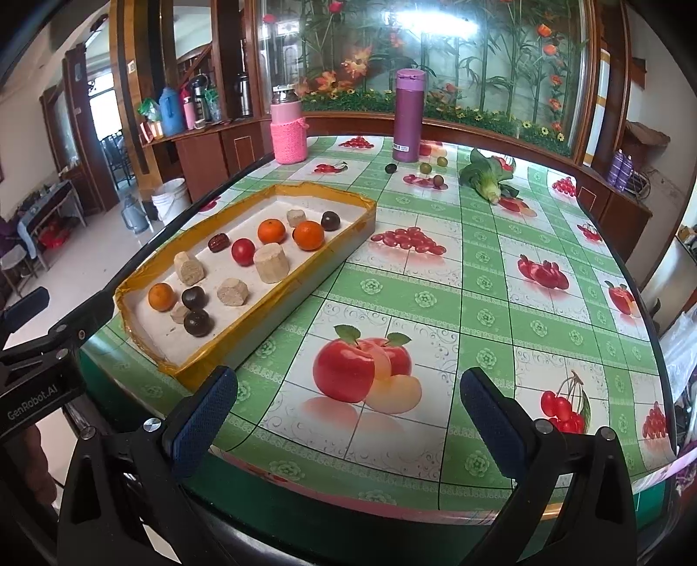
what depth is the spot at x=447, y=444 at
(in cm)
Somewhere near 16.3 cm.

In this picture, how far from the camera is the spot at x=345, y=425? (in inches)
Estimated at 7.0 in.

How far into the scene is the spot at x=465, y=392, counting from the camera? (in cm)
Roughly 9.7 cm from the viewpoint.

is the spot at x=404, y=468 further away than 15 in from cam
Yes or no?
No

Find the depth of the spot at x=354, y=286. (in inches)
10.9 in or so.

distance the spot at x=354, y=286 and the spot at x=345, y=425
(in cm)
Close to 14.3 cm.

